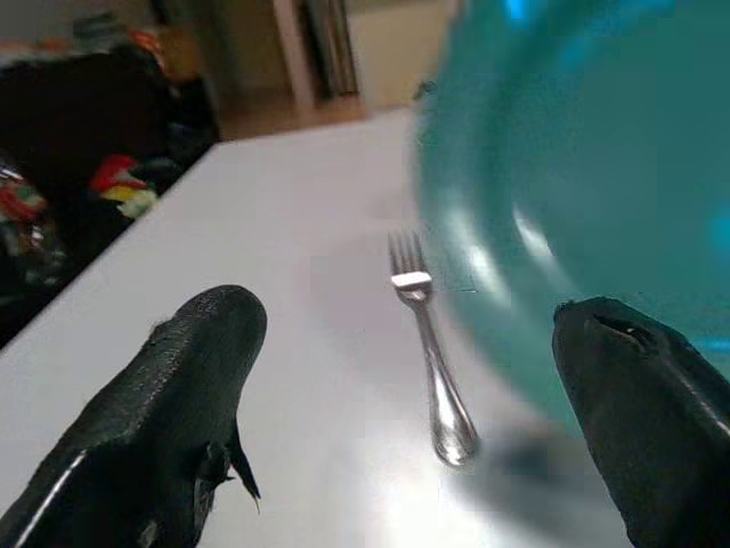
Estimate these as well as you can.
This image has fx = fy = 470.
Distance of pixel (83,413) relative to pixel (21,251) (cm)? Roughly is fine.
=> about 135 centimeters
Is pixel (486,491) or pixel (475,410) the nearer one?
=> pixel (486,491)
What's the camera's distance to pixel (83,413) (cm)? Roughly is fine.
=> about 6 centimeters
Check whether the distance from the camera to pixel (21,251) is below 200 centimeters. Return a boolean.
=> true
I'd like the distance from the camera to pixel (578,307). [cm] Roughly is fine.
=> about 9 centimeters
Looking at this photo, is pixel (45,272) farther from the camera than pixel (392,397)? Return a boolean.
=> true
